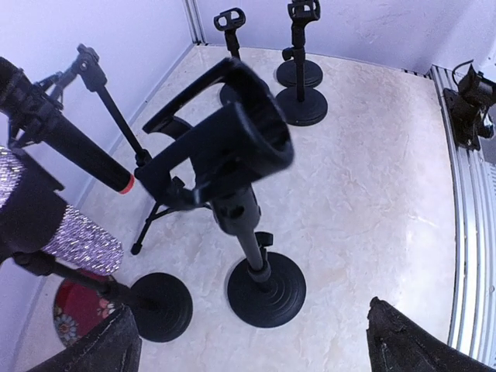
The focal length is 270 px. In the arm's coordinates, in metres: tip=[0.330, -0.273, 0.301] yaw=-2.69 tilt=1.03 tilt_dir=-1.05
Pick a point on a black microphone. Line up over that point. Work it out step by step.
Black microphone: at (33, 112)
Spot straight below the gripper: (276, 336)
Offset right in the image ≈ -0.200 m
Offset up in the image ≈ 0.157 m
Image right, in the arm's axes = (cos(yaw), sin(yaw)) = (cos(-2.69), sin(-2.69)) = (-0.900, -0.436)
Image up, in the arm's axes = (-sin(yaw), cos(yaw)) = (0.436, -0.900)
Move = offset right * image right + offset up * image up = -0.200 * (-0.900, -0.436) + 0.157 * (0.436, -0.900) = (0.248, -0.054) m
Target = tip + move = (0.330, -0.273) + (0.248, -0.054) = (0.578, -0.327) m
Length of the move = sqrt(0.248^2 + (-0.054)^2) = 0.254 m
Lined up before moving (within 0.02 m)? 0.254 >= 0.02, so no
